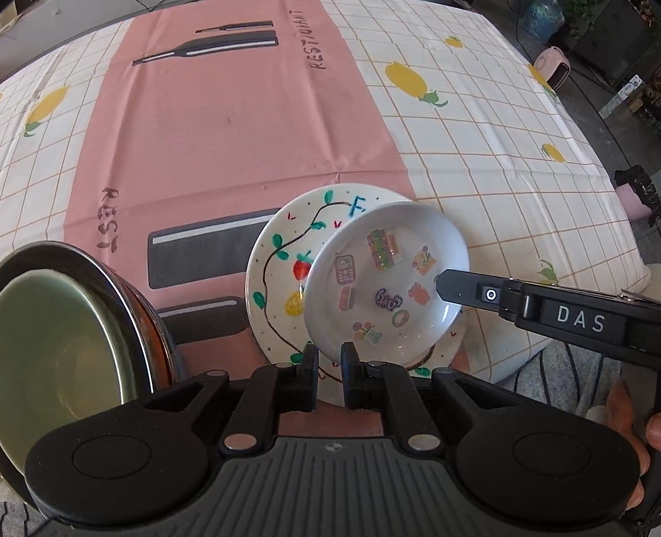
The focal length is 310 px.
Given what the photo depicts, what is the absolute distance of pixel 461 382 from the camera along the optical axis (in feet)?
0.284

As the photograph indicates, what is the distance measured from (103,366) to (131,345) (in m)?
0.054

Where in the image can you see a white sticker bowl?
(386, 290)

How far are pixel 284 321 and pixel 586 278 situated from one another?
1.070 feet

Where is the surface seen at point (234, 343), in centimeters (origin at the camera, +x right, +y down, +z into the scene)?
(-6.1, 4.8, 18.9)

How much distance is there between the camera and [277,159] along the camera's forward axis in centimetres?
23.8

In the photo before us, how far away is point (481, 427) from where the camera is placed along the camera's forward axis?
0.059 meters

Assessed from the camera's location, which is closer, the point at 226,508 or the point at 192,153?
the point at 226,508

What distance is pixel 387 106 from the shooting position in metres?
0.283

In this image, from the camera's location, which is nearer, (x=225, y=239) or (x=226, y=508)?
(x=226, y=508)

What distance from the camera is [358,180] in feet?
0.799

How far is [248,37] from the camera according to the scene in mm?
291

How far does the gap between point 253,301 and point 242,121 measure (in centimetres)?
16.6

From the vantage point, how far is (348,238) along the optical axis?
165 mm

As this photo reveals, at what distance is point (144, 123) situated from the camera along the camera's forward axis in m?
0.232

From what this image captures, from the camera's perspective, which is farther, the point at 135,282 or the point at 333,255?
the point at 135,282

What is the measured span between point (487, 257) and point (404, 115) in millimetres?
161

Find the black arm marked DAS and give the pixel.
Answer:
(541, 311)

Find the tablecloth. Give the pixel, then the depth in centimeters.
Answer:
(248,122), 24.7 centimeters

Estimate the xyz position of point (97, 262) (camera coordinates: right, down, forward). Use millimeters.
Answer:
(-92, -3, 99)
